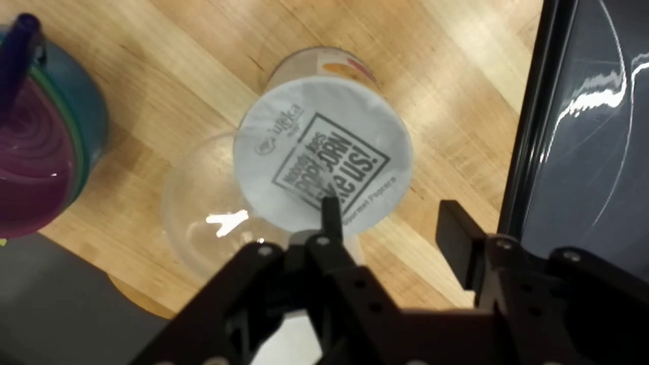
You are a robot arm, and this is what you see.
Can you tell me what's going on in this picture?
A black gripper is over a wooden surface with a printed cup, a clear plastic item, a blue and purple vessel and a shiny dark object around it.
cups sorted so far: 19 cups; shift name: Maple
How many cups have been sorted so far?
19 cups
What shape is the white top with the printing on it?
round
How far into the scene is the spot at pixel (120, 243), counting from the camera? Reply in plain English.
About 0.298 metres from the camera.
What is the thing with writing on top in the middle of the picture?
a popcorn cup
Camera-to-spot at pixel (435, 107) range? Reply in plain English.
Roughly 0.241 metres from the viewpoint.
